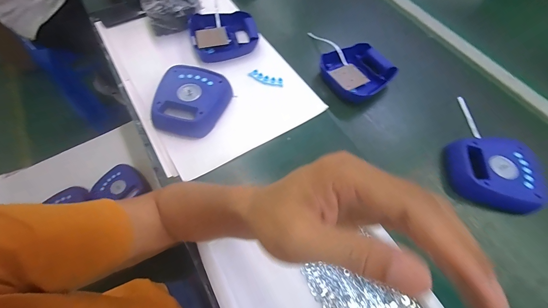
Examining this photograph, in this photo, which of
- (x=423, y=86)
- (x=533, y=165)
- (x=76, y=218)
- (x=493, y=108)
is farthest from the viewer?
(x=423, y=86)

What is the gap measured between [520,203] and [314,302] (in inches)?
17.97

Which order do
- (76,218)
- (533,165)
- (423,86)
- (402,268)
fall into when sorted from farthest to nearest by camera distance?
(423,86)
(533,165)
(76,218)
(402,268)

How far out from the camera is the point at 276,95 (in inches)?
25.15

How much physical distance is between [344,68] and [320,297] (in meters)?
0.538

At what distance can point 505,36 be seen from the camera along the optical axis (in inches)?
36.03

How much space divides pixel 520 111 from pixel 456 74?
186 mm

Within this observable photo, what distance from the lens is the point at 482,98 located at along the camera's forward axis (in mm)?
715

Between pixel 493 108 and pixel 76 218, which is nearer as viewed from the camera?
pixel 76 218

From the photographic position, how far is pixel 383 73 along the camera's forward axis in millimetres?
657

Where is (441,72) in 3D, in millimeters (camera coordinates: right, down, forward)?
(510, -248, 759)

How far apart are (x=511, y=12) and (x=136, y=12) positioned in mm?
1242

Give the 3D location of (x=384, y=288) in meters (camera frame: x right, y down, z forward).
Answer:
(0.188, 0.229, 0.424)

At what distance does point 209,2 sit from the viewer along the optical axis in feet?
2.589

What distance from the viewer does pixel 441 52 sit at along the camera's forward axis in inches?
29.17

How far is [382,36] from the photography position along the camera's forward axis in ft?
2.638

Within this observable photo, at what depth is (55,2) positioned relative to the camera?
86.4 cm

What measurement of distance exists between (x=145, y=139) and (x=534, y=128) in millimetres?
974

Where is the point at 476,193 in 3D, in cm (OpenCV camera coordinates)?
(41.6, 8.1, 51.1)

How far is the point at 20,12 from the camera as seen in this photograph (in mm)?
820

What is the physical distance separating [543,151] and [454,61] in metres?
0.325

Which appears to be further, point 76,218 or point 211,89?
point 211,89

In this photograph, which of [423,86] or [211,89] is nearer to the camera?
[211,89]
